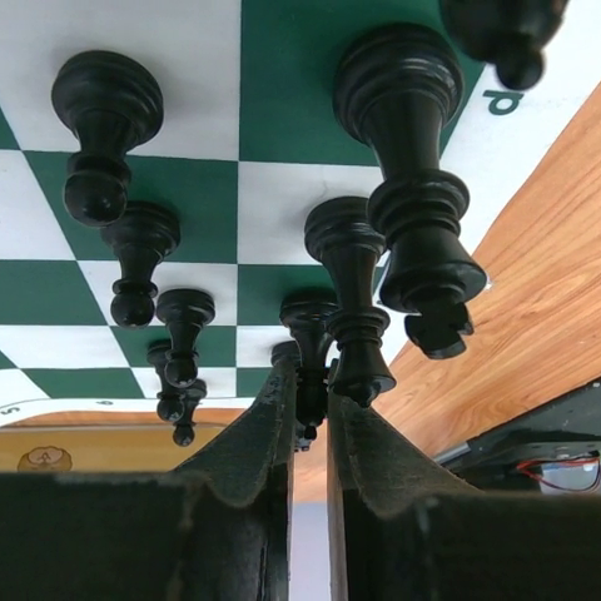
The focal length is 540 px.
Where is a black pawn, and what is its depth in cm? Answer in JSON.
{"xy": [104, 90], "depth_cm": 7.7}
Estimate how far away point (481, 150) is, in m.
0.10
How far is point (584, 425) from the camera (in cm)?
33.6
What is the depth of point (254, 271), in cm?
13.5
